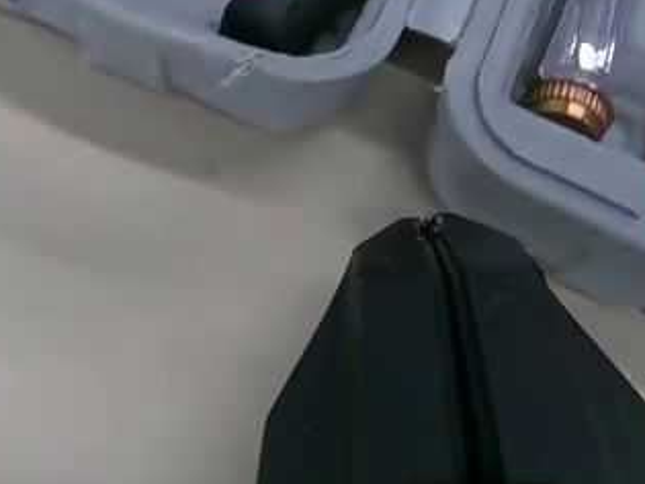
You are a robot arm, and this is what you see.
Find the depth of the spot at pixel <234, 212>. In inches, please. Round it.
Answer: 5
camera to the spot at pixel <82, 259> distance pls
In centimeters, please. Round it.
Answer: 11
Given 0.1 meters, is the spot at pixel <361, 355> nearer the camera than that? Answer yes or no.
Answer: yes
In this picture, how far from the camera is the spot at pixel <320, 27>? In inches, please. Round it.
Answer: 4
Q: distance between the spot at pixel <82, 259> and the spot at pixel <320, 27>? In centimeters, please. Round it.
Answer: 5
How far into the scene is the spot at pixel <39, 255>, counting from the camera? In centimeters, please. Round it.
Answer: 11
